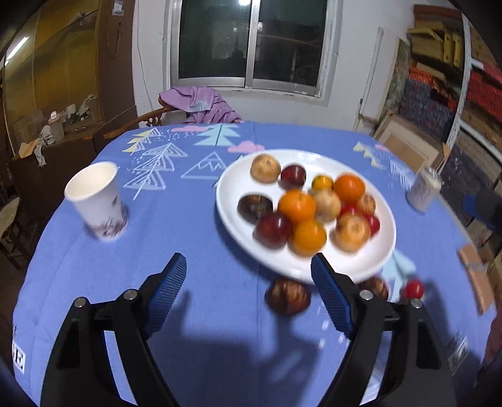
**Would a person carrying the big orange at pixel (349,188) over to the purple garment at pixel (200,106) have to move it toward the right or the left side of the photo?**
Left.

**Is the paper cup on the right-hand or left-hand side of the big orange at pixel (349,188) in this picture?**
Left.

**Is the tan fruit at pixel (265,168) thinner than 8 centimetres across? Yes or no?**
Yes.

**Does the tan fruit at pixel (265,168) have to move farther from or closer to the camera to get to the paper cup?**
Closer.

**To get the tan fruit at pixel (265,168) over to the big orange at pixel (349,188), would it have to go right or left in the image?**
Right.

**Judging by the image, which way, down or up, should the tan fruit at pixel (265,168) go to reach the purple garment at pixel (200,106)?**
Up.

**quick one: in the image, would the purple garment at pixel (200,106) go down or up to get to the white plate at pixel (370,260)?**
Down.

